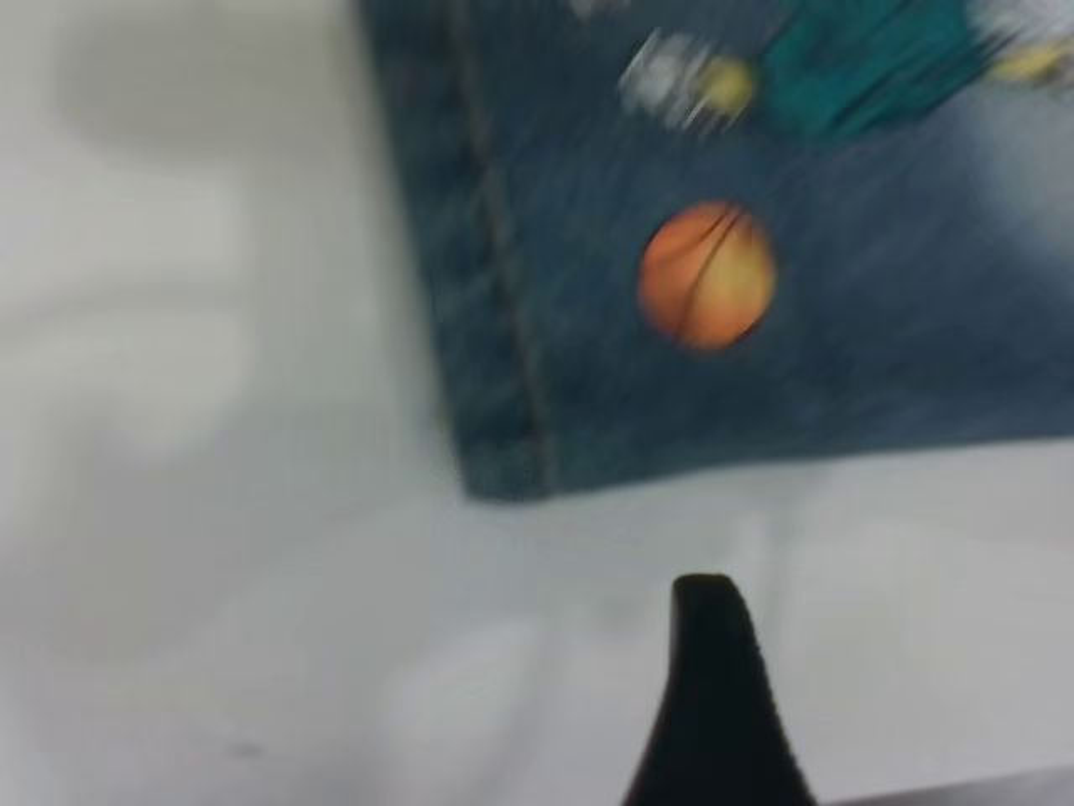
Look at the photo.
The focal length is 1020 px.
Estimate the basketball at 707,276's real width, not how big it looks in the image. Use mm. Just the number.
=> 28
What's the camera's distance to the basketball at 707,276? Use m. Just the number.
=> 0.202
